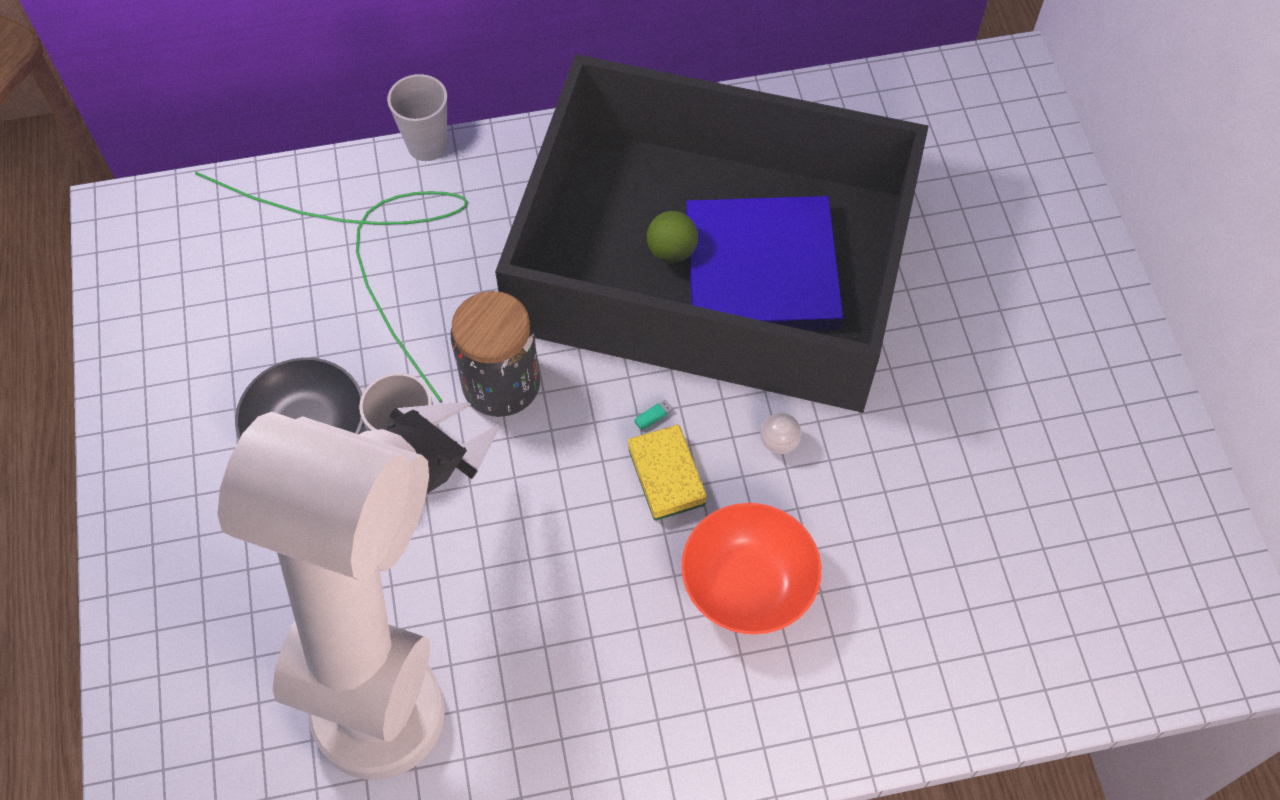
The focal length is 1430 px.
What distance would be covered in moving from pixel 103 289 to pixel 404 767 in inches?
25.96

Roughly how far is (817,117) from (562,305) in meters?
0.357

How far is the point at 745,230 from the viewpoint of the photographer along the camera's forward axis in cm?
160.6

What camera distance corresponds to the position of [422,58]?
1856mm

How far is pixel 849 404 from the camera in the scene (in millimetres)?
1521

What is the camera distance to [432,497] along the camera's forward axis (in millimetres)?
1484

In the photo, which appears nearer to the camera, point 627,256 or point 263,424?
point 263,424

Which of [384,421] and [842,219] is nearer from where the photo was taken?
[384,421]

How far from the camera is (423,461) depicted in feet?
3.712

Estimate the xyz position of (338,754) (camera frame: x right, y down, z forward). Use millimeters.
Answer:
(-278, 327, 1324)

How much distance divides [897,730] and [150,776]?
0.708 meters

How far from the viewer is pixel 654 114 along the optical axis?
164.5 cm

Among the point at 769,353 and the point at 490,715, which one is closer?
the point at 490,715

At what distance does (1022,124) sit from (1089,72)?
0.314 ft

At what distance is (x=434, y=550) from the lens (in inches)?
57.33

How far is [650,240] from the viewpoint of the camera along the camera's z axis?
1.565 meters

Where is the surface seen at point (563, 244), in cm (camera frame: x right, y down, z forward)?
(-8.7, -17.7, 162.8)
